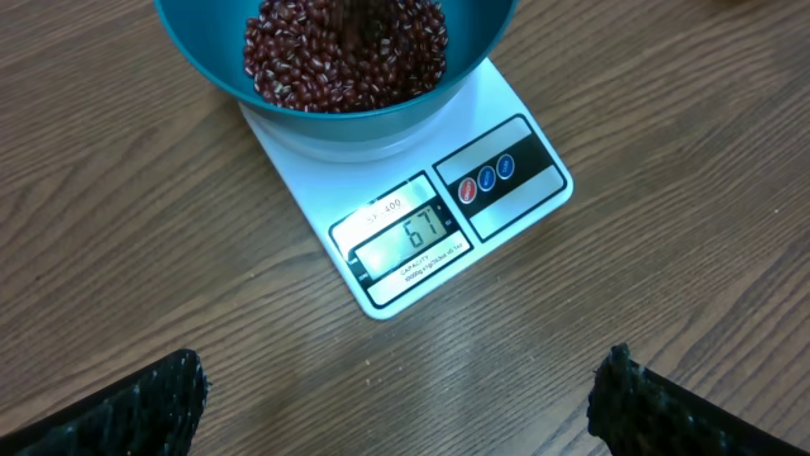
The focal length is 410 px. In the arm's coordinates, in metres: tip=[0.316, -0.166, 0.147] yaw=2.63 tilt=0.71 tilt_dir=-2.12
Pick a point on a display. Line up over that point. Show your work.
Display: at (418, 232)
Where the gripper would land: (396, 351)
Gap right in the image ~ 0.012 m
Gap up in the image ~ 0.067 m
Image right, in the arm's axes = (cos(yaw), sin(yaw)) = (cos(2.63), sin(2.63)) = (-0.872, 0.490)
Image up, in the arm's axes = (-sin(yaw), cos(yaw)) = (-0.490, -0.872)
Move = gap right * image right + gap up * image up = 0.012 * (-0.872, 0.490) + 0.067 * (-0.490, -0.872) = (-0.043, -0.053) m
New position = tip + move = (0.316, -0.166) + (-0.043, -0.053) = (0.273, -0.219) m
Length of the move = sqrt((-0.043)**2 + (-0.053)**2) = 0.068 m
Lined up already (within 0.02 m)? 0.068 >= 0.02, so no
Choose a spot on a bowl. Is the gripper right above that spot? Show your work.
Bowl: at (204, 23)
Where the gripper would land: (396, 351)
Gap right in the image ~ -0.099 m
Gap up in the image ~ 0.159 m
Image right, in the arm's axes = (cos(yaw), sin(yaw)) = (cos(2.63), sin(2.63)) = (-0.872, 0.490)
Image up, in the arm's axes = (-sin(yaw), cos(yaw)) = (-0.490, -0.872)
Move = gap right * image right + gap up * image up = -0.099 * (-0.872, 0.490) + 0.159 * (-0.490, -0.872) = (0.008, -0.187) m
New position = tip + move = (0.316, -0.166) + (0.008, -0.187) = (0.324, -0.353) m
Length of the move = sqrt(0.008**2 + (-0.187)**2) = 0.187 m
Lined up (within 0.02 m)? 0.187 >= 0.02, so no
